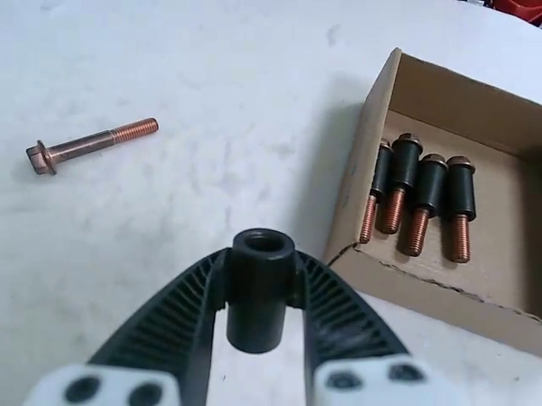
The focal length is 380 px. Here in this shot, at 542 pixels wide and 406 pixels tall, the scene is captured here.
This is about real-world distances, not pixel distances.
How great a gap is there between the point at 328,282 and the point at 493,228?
0.196 m

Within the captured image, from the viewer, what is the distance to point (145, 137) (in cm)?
24.6

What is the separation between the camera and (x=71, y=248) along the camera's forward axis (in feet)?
0.666

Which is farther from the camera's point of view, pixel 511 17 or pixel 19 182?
pixel 511 17

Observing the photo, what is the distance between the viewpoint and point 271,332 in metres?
0.130

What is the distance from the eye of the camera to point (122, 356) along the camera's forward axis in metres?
0.082

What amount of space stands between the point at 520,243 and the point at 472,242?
36 millimetres

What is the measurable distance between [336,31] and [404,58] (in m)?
0.104

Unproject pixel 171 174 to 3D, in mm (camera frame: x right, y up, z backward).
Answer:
(-66, 18, -236)

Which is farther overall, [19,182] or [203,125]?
[203,125]

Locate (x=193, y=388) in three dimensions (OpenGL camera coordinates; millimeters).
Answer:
(-18, -40, -82)

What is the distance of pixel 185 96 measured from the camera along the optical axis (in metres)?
0.270

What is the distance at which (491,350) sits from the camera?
0.217 meters

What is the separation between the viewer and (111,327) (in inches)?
7.36

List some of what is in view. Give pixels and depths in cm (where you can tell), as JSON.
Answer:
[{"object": "black sleeve", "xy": [256, 290], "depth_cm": 12.2}, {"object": "bolt", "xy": [90, 144], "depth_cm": 22.5}, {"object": "box", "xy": [508, 307]}]

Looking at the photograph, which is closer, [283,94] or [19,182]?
[19,182]

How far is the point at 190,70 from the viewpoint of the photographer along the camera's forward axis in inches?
11.18

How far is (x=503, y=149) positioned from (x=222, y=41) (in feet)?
0.771
